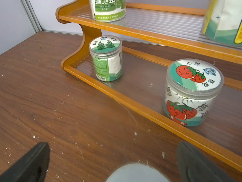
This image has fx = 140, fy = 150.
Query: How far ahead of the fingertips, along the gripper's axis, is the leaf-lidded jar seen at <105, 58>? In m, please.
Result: Roughly 0.242 m.
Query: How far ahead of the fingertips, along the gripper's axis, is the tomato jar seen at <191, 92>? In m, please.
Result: Roughly 0.114 m.
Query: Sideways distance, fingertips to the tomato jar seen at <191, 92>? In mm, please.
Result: Estimate: 129 mm right.
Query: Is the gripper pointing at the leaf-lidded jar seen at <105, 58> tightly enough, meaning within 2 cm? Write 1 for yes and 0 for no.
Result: 0
